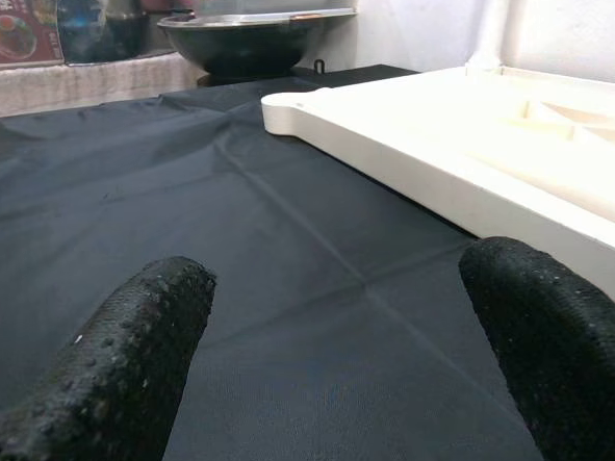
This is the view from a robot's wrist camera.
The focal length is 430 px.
is the spot at (x=235, y=246) nearer to camera compared to the spot at (x=519, y=286)
Reply YES or NO.
Answer:
NO.
